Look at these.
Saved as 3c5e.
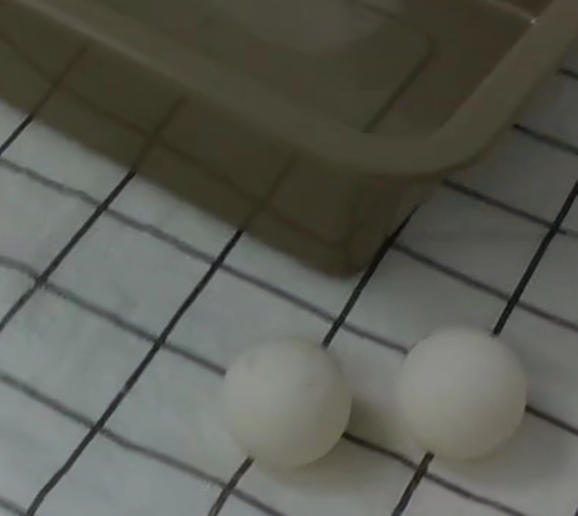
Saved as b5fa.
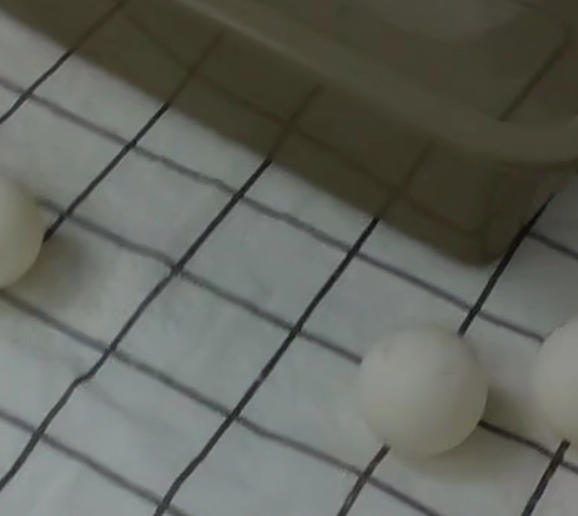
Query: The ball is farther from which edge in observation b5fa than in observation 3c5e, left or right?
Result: left
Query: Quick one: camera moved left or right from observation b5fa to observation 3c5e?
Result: right
